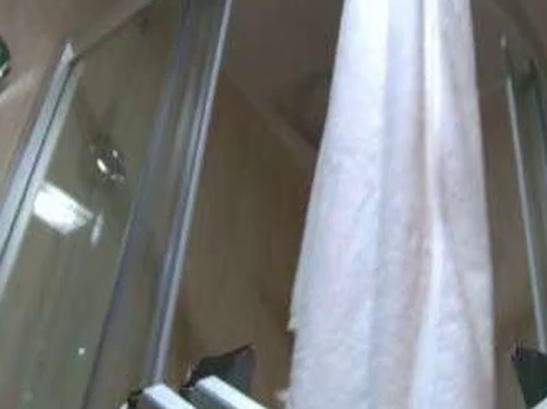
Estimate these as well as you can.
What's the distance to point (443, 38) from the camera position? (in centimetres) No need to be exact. 66
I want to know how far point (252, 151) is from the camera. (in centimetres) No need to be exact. 162
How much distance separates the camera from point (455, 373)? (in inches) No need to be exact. 17
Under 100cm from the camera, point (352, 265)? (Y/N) Y
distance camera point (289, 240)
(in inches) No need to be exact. 65
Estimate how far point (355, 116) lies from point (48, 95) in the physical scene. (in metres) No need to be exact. 0.73
